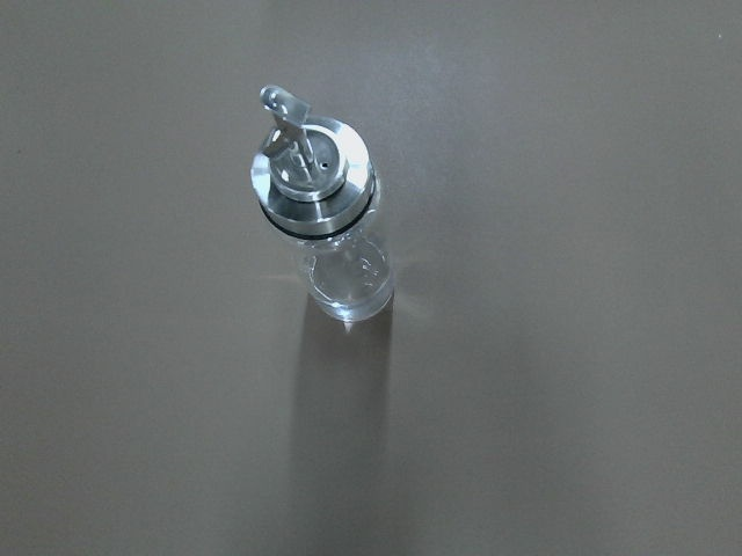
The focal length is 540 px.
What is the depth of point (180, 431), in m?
0.360
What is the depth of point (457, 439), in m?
0.351
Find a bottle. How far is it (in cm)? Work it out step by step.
Location: (315, 182)
Endpoints: (268, 221), (377, 178)
Size in the image = sqrt((377 - 268)^2 + (221 - 178)^2) = 117 px
Actual size: about 5.1 cm
Distance from the camera = focal length * actual size / size in the image = 540 * 5.1 / 117 = 23.5 cm
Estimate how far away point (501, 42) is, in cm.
43.5
